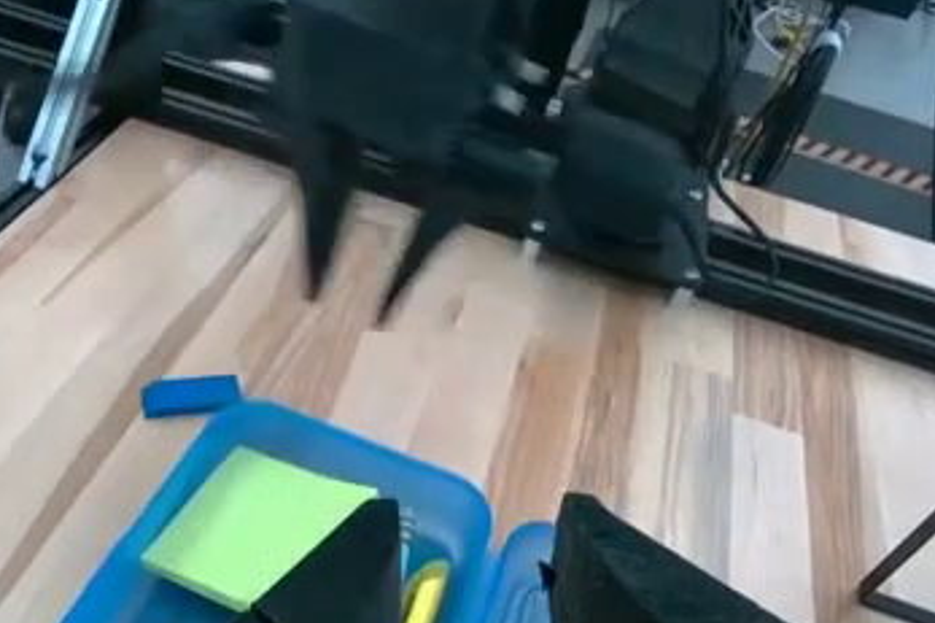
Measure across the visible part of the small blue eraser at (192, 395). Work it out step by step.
Physical span ≈ 5.1 cm
Edge pixels: (141, 401), (237, 390)
Span in pixels = √((237 - 141)² + (401 - 390)²) = 97 px
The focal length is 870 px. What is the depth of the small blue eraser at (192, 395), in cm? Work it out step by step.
Depth = focal length · physical span / span in pixels = 870 · 5.1 / 97 = 45.7 cm
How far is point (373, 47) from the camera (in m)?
0.244
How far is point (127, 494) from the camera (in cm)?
41.7
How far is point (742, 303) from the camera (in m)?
0.624
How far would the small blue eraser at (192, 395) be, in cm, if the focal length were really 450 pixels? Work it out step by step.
Depth = focal length · physical span / span in pixels = 450 · 5.1 / 97 = 23.7 cm
